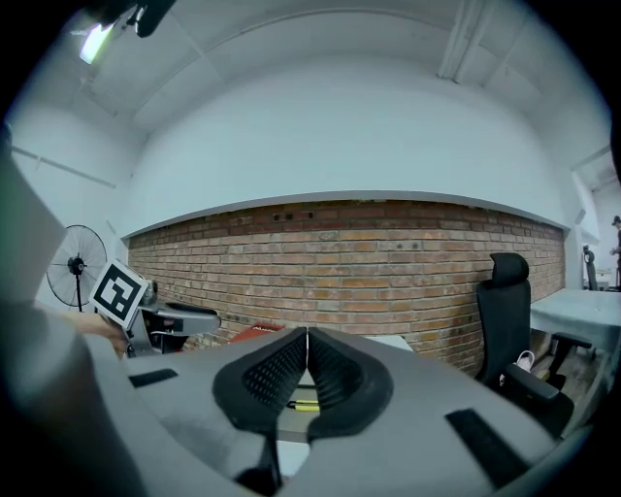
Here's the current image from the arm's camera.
Estimate the camera's range to pixel (x=196, y=297). Reply in plain English.
The depth of pixel (x=196, y=297) is 829 mm.
Give the range difference of pixel (x=211, y=180) relative to pixel (x=341, y=363). Reply in plain English.
Measured from the camera, pixel (x=211, y=180) sits behind pixel (x=341, y=363) by 645 mm.
When you look at this photo, can you tell me which of the two, pixel (x=329, y=347) or pixel (x=243, y=164), is positioned farther away from the camera that took it? Reply in plain English.
Checking pixel (x=329, y=347) against pixel (x=243, y=164), the farther from the camera turns out to be pixel (x=243, y=164).
What's the distance between pixel (x=222, y=358) and pixel (x=341, y=363)? Reply in plain English.
As the crow flies, pixel (x=222, y=358) to pixel (x=341, y=363) is 60 mm.
Checking: how far is pixel (x=196, y=297) from pixel (x=329, y=347)? Reply in plain English.
The Euclidean distance from pixel (x=196, y=297) to pixel (x=329, y=347) measures 1128 mm.
